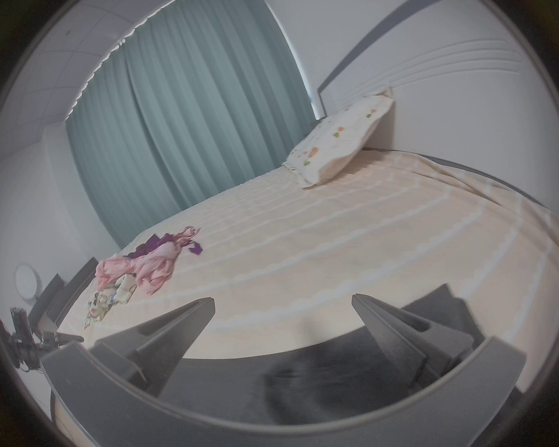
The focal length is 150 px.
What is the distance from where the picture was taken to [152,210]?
56.02 inches

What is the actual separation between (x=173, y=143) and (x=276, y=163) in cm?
105.3

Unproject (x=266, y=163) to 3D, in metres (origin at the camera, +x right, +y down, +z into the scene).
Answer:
(-0.114, -0.568, 1.375)

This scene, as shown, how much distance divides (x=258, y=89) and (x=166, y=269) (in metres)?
1.49

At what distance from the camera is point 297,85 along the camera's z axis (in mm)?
1052

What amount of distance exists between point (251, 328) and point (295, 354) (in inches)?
2.52

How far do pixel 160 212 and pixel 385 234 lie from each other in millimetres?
1964

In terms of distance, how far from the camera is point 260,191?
63.5 centimetres

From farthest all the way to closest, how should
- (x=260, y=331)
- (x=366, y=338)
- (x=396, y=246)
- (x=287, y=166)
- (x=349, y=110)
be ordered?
(x=287, y=166) → (x=349, y=110) → (x=396, y=246) → (x=260, y=331) → (x=366, y=338)

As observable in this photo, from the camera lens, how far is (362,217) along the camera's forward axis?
25.0 cm

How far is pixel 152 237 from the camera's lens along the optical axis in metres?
0.50

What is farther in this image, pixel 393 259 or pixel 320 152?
pixel 320 152

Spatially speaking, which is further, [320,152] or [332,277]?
[320,152]

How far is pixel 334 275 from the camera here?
17.6cm

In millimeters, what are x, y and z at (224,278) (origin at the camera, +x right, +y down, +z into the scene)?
(-97, 97, 251)

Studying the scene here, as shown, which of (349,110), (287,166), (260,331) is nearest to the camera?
(260,331)

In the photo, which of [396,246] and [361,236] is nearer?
[396,246]

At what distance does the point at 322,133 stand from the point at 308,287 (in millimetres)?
596

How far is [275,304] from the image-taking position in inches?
6.84

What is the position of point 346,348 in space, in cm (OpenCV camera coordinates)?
(5.7, 10.5, 9.9)

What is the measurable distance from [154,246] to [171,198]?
50.48 inches

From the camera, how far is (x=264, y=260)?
0.25 metres

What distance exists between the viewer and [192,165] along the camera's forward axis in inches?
51.79
